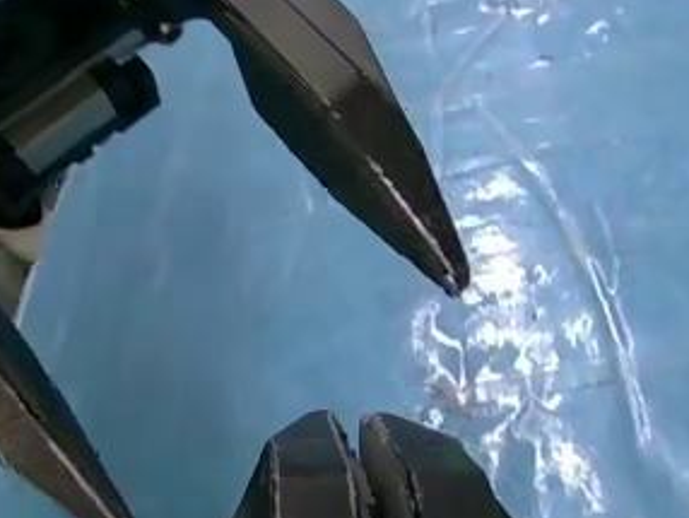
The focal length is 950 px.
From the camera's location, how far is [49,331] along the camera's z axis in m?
0.283

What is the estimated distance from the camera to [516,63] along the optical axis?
32.0 centimetres

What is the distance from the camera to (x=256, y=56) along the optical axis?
14.0 cm

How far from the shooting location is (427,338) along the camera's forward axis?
0.794ft

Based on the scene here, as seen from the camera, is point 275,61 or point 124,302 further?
point 124,302

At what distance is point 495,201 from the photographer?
0.894ft

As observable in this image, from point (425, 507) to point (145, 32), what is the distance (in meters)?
0.110

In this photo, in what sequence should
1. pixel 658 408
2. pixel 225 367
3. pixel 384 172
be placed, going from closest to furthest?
pixel 384 172
pixel 658 408
pixel 225 367

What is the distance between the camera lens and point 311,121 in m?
0.137

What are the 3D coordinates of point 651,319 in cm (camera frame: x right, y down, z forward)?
(7.0, 1.5, 22.7)

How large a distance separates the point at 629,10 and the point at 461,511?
0.281 metres

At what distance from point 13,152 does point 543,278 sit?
14.0cm

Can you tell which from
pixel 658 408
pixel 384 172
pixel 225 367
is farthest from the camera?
pixel 225 367

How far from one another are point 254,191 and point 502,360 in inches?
4.34

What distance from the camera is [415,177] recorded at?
13.2 cm

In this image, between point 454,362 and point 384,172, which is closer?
point 384,172

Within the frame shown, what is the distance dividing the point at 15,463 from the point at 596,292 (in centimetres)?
16.0

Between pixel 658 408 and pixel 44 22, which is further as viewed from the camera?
pixel 658 408

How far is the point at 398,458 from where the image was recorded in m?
0.083

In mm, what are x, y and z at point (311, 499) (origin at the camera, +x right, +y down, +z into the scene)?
(-3, 20, 78)

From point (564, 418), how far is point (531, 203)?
7.4 centimetres

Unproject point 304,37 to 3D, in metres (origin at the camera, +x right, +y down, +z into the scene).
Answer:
(-0.006, -0.031, 0.138)

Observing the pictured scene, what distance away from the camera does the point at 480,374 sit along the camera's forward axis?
0.229 metres
